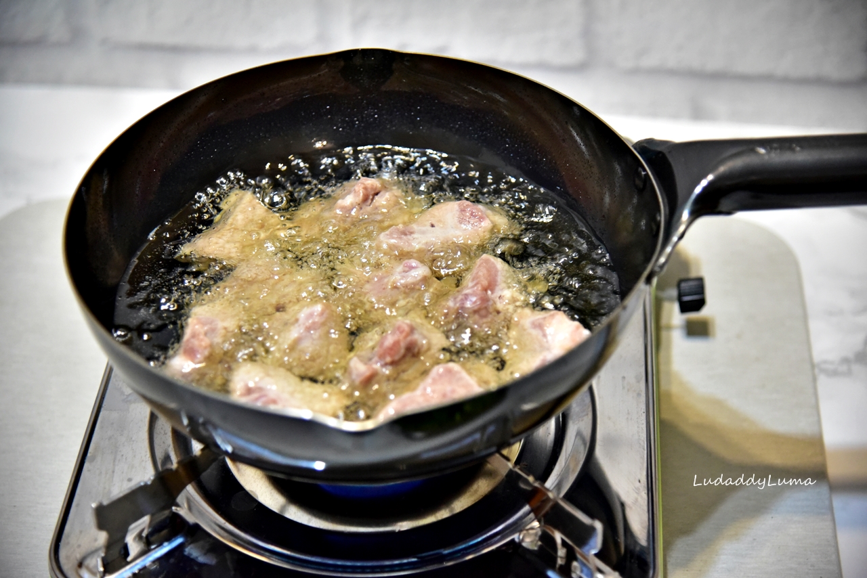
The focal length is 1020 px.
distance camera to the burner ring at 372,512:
387 mm
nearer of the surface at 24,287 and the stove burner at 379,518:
the stove burner at 379,518
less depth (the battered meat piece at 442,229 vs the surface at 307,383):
the surface at 307,383
